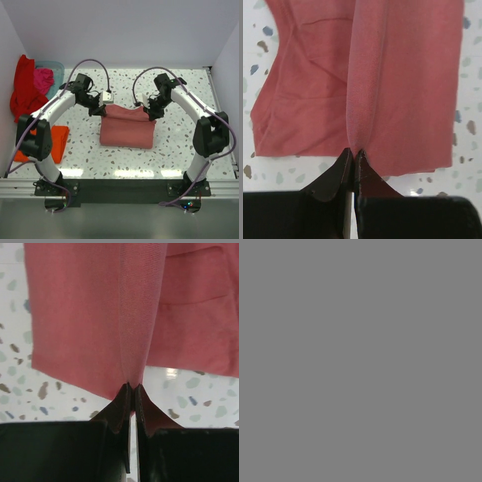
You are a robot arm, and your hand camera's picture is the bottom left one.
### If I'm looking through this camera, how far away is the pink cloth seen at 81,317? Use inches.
9.0in

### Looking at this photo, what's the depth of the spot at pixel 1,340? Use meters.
0.270m

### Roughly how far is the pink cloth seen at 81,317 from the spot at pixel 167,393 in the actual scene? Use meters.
0.145m

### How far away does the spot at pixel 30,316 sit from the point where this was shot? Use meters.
0.253m

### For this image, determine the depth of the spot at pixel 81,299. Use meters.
0.220m

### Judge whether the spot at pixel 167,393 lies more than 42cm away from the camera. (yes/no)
No

